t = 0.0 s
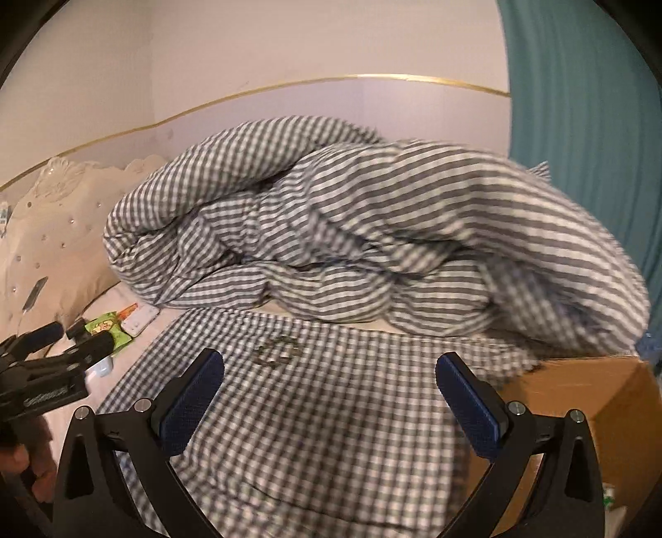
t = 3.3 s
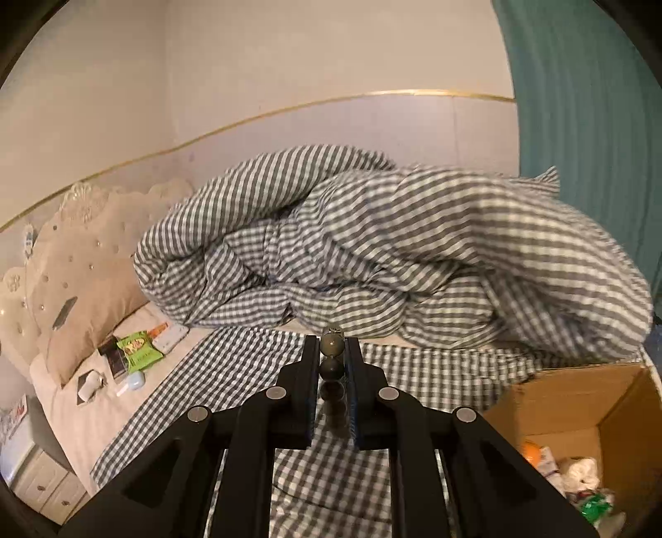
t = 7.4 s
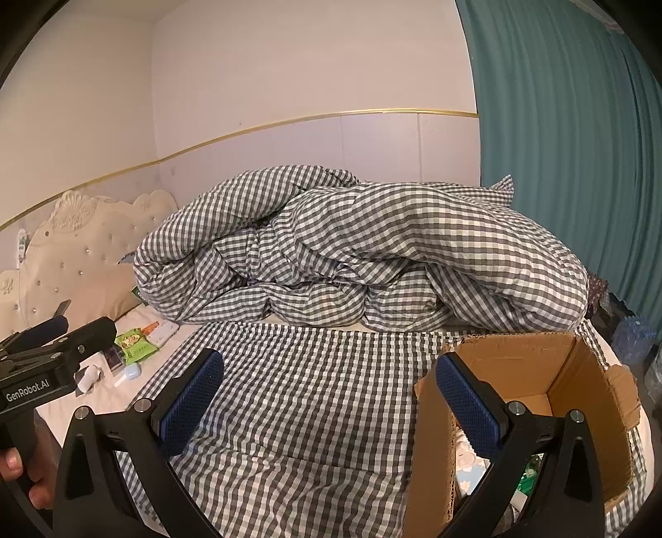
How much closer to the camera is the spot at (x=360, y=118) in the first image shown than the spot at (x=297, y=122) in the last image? 17.2 cm
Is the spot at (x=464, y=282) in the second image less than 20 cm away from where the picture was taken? no
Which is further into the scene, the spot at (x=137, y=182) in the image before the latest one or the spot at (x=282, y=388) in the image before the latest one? the spot at (x=137, y=182) in the image before the latest one
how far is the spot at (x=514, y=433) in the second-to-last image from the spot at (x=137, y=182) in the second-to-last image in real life 185.2 cm
